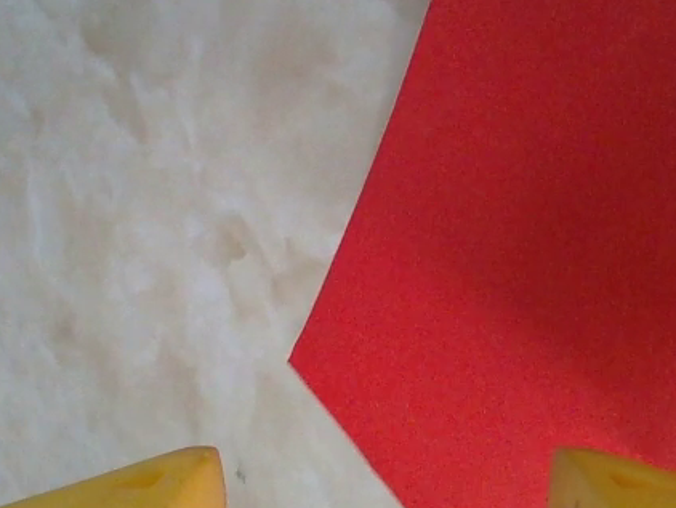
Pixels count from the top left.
So how much further back is the spot at pixel (204, 262) than the paper at (639, 170), then? Reply in plain English. -> From the viewpoint, the spot at pixel (204, 262) is farther than the paper at (639, 170) by approximately 8.7 cm.
Depth reading at the spot at pixel (394, 44)? Reply in plain English. -> The camera is separated from the spot at pixel (394, 44) by 13.3 cm.
Please verify whether the lens is less than 30 cm from the spot at pixel (340, 194). Reply YES or NO. -> YES.
Find the distance between the spot at pixel (229, 31) and the camera. Reply in plain English. -> Along the camera's viewing axis, the spot at pixel (229, 31) is 16.8 cm out.
Find the depth of the spot at pixel (329, 385). Reply in plain English. -> The z-distance from the camera to the spot at pixel (329, 385) is 15.9 cm.
What is the depth value of the spot at pixel (482, 204)? Reply in plain English. -> The spot at pixel (482, 204) sits 12.2 cm from the camera.
Judging from the image, how far is the spot at pixel (329, 385) from the paper at (639, 170)? Reply in plain English. -> As the crow flies, the spot at pixel (329, 385) to the paper at (639, 170) is 9.1 cm.
Give me the depth of the spot at pixel (649, 290). Reply in plain English. -> The distance from the camera to the spot at pixel (649, 290) is 10.2 cm.
